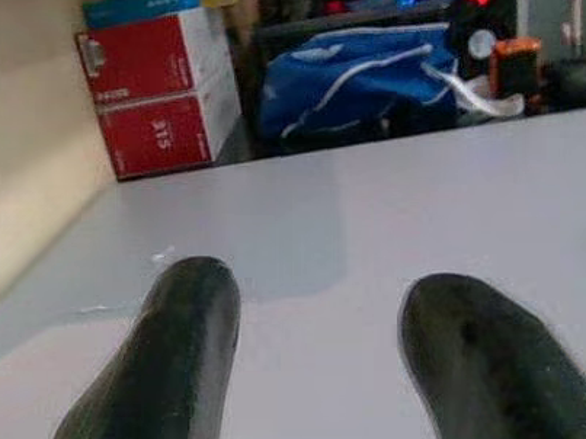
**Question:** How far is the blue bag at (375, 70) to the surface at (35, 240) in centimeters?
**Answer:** About 50.5 centimetres.

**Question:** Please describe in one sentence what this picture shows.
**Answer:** Two dark gripper fingers extend over a pale, smooth surface, with red and white boxes, a blue item with white cord-like strips and other assorted objects in the background.

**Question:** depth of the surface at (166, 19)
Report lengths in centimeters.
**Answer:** About 80.8 centimetres.

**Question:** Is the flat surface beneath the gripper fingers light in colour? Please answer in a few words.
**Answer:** Yes, it is light.

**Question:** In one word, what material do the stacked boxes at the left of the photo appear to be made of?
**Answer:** Cardboard

